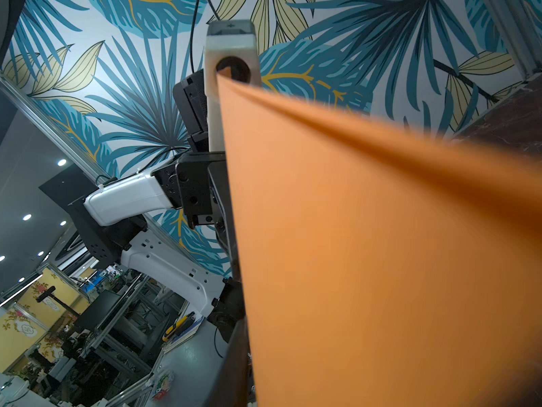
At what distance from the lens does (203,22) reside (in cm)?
54.1

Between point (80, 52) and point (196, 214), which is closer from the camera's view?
point (196, 214)

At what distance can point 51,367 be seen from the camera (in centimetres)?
188.5

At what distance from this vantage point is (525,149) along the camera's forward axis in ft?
1.284

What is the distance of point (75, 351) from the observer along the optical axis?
6.440 ft

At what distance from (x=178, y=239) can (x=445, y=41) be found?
0.890 m

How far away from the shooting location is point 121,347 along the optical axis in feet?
6.162

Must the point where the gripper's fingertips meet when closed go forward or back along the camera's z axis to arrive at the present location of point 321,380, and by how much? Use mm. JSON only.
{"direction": "back", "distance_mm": 29}

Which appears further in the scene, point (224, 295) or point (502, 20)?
point (502, 20)

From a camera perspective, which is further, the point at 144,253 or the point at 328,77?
the point at 328,77

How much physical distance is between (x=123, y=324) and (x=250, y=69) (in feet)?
8.527

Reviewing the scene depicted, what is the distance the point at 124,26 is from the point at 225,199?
67.2cm

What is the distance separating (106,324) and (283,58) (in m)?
2.260

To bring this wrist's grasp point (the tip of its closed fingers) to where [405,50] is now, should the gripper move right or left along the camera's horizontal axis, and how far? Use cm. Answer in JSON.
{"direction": "right", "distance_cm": 31.9}

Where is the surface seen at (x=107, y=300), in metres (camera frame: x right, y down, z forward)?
(-1.473, 0.813, 1.979)

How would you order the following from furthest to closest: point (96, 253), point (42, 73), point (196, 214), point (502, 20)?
point (42, 73), point (502, 20), point (96, 253), point (196, 214)

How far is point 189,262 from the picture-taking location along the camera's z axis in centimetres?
44.2

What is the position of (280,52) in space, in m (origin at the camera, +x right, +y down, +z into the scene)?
(0.022, -0.344, 0.558)

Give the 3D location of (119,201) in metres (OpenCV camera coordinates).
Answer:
(-0.230, -0.002, 0.331)

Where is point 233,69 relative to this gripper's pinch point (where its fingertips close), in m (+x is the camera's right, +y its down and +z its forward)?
(-0.017, -0.123, 0.037)

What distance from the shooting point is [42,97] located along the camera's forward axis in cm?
62.2

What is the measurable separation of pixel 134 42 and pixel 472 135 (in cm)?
81.4

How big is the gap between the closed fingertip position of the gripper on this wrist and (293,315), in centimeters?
2.8

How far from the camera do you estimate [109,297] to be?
202.1cm

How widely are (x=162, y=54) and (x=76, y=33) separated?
0.770 feet

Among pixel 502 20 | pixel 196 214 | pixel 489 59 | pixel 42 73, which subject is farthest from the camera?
pixel 42 73

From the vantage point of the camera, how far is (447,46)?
0.545m
